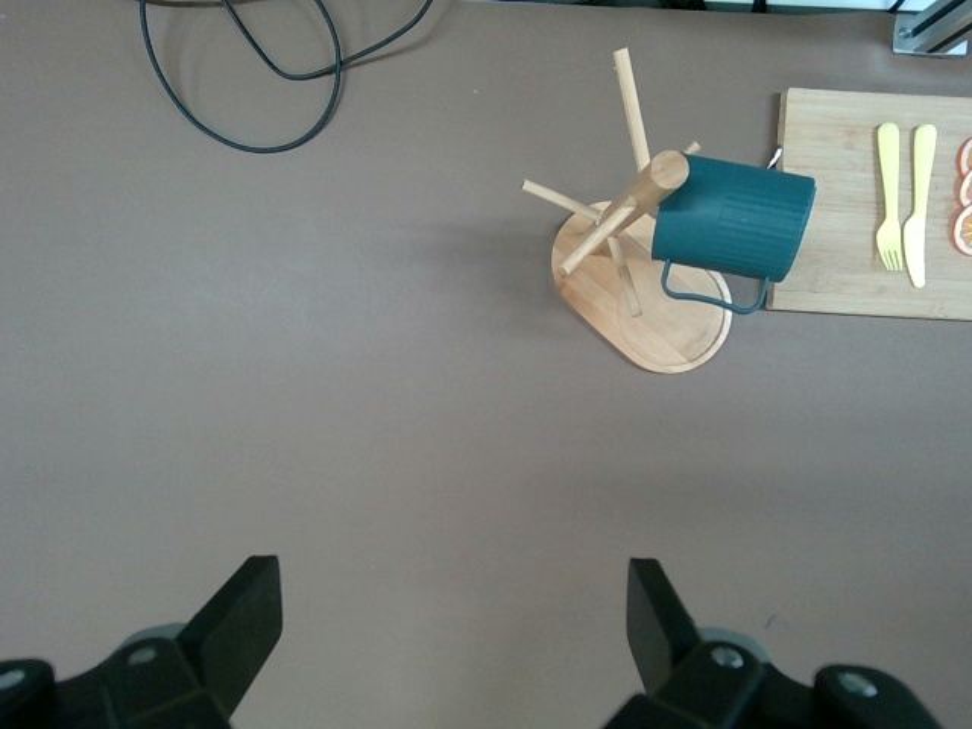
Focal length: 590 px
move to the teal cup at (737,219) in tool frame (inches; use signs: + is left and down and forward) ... -7, -6, 10
